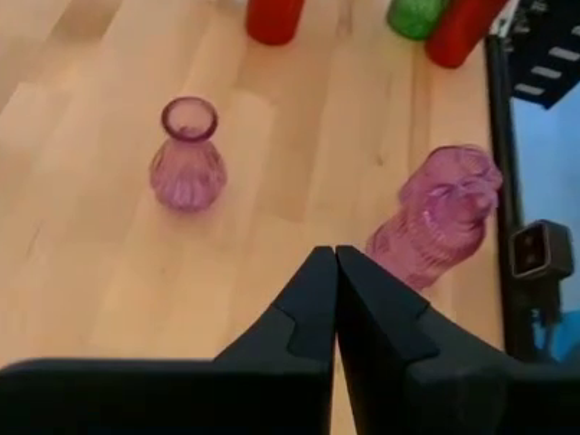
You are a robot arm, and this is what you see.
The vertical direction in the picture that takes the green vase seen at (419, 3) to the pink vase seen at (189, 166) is down.
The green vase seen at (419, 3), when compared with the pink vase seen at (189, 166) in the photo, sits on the right.
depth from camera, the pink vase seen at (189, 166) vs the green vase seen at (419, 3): closer
